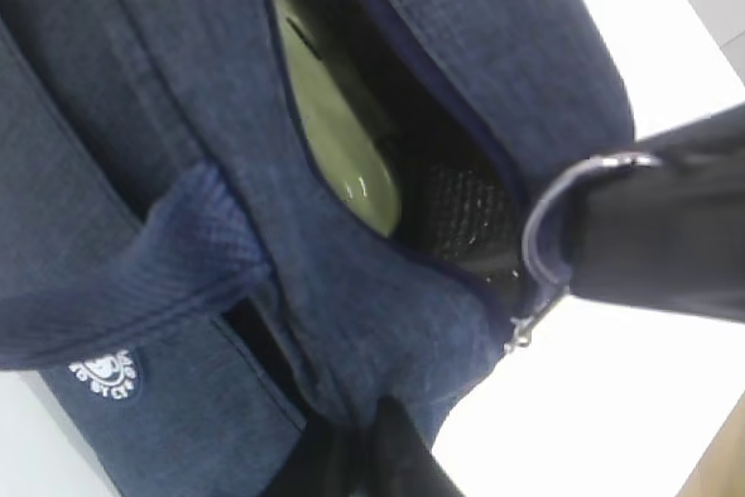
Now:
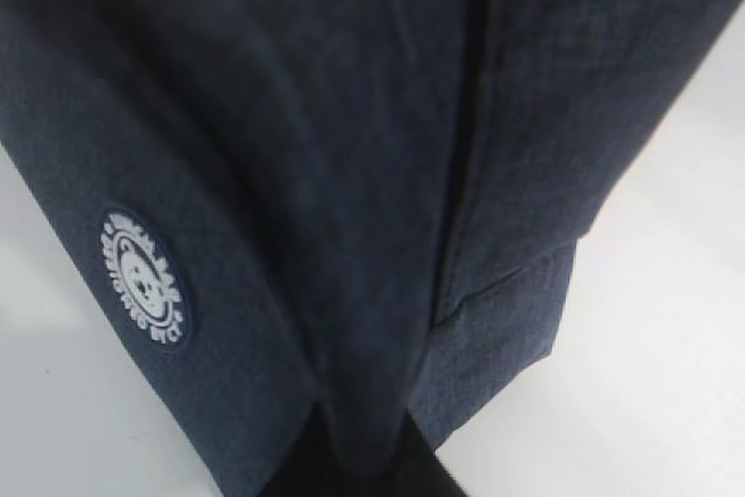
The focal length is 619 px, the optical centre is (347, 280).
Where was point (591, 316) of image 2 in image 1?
hidden
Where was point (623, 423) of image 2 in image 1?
hidden
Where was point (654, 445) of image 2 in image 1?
hidden
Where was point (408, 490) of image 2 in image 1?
on the gripper
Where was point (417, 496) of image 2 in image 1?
on the gripper
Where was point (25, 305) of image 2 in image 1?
out of view
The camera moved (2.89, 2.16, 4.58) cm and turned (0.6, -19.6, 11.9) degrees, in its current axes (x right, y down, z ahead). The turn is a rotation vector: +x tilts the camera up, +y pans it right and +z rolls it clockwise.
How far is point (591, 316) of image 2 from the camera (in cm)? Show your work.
Match in image 1: hidden, so can't triangulate
Depth ≈ 25.5 cm
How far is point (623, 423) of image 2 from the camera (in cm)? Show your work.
Match in image 1: hidden, so can't triangulate
Depth ≈ 24.0 cm
